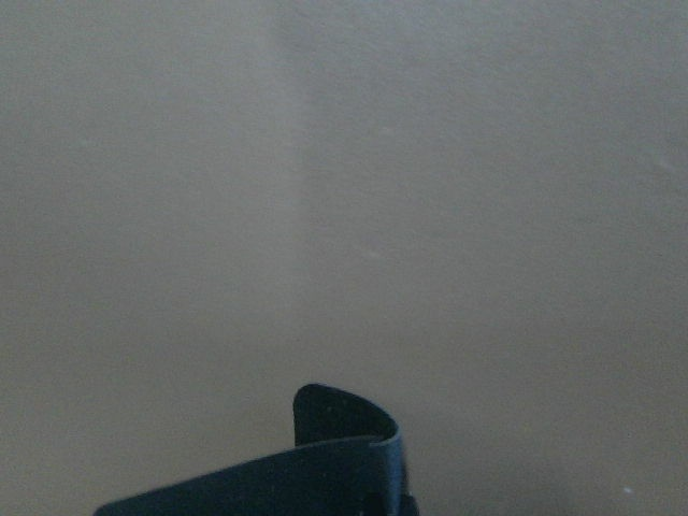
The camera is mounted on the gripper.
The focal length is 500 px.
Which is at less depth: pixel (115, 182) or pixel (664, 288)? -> pixel (664, 288)
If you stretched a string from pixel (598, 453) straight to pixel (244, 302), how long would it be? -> about 13 cm
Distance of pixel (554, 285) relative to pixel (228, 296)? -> about 11 cm
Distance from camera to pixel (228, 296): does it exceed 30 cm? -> no
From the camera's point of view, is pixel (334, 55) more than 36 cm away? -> no
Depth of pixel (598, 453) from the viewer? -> about 16 cm
